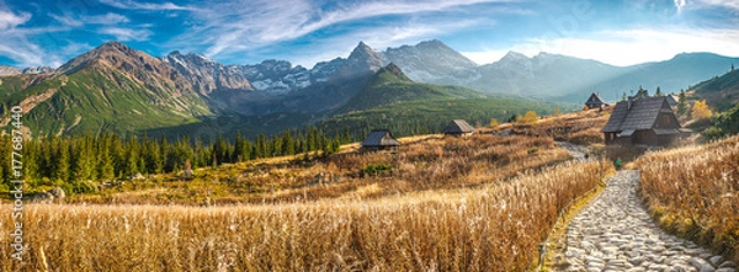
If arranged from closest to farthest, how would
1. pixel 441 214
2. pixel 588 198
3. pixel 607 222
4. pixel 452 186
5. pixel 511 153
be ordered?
1. pixel 441 214
2. pixel 607 222
3. pixel 588 198
4. pixel 452 186
5. pixel 511 153

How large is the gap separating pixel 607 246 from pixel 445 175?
64.3ft

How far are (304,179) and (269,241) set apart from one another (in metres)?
39.5

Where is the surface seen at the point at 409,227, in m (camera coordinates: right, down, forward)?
(0.65, 1.48, 5.71)

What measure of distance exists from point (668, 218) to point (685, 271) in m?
4.06

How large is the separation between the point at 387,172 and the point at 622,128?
34375 mm

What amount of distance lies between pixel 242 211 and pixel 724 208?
918 cm

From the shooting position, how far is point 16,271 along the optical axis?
4.26m

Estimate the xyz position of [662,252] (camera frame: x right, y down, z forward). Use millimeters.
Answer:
(5256, 2102, 6336)

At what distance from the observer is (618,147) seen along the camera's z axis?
4153cm

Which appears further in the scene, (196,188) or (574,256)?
(196,188)

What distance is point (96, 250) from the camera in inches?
186

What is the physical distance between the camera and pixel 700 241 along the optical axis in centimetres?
655

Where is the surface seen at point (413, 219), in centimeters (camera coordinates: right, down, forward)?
(69, 132, 557)

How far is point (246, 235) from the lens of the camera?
5.44 meters

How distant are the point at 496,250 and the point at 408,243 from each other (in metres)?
1.31

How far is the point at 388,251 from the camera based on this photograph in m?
5.13

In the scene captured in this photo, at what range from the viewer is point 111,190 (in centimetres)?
4894

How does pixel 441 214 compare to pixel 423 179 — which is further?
pixel 423 179

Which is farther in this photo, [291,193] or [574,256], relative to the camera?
[291,193]

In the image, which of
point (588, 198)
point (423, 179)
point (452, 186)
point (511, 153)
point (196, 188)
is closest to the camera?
point (588, 198)

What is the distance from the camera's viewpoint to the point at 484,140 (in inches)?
2169

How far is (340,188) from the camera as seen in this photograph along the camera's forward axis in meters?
27.8
